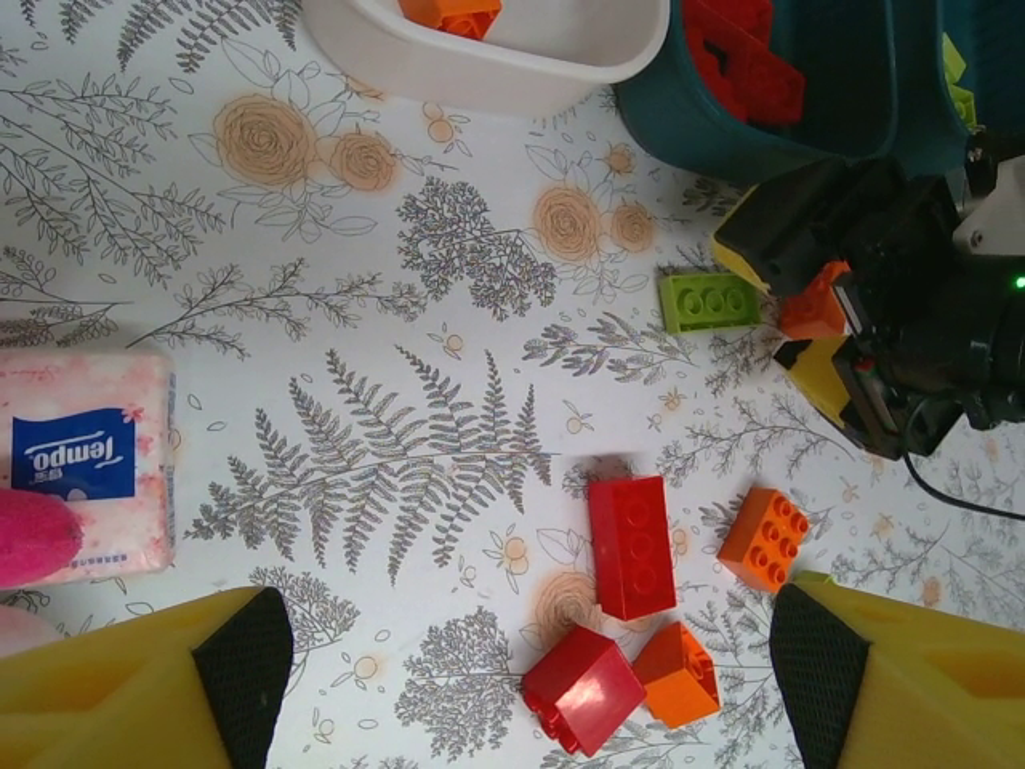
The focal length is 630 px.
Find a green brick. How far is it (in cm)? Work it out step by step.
Position in the image: (702, 300)
Endpoints: (706, 274), (712, 328)
Size in pixels = √((712 − 706)² + (328 − 274)²) = 54 px
True size ≈ 3.1 cm
Depth = focal length × true size / size in pixels = 630 × 3.1 / 54 = 36.2 cm
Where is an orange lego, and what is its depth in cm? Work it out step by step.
Position in the image: (771, 527)
Endpoints: (745, 580), (785, 498)
Size in pixels = √((785 − 745)² + (580 − 498)²) = 91 px
True size ≈ 5.0 cm
Depth = focal length × true size / size in pixels = 630 × 5.0 / 91 = 34.6 cm
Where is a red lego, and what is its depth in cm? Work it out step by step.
Position in the image: (628, 508)
Endpoints: (624, 479), (639, 617)
Size in pixels = √((639 − 624)² + (617 − 479)²) = 139 px
True size ≈ 6.5 cm
Depth = focal length × true size / size in pixels = 630 × 6.5 / 139 = 29.5 cm
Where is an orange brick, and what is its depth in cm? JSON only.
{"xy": [812, 316], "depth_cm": 36.5}
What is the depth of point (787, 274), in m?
0.25
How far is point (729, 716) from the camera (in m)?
0.34
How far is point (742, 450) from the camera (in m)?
0.36
